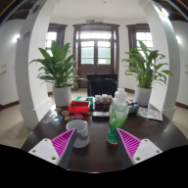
the spot at pixel (x=27, y=70) vs the dark round table @ (x=98, y=155) nearer	dark round table @ (x=98, y=155)
nearer to lens (the grey mug @ (x=79, y=132) / the dark chair @ (x=101, y=84))	grey mug
Distance (the dark round table @ (x=98, y=155), the spot at pixel (x=107, y=71)) (centimeters)	331.1
which nearer the spot at pixel (x=70, y=38) vs the spot at pixel (x=54, y=55)	spot at pixel (x=54, y=55)
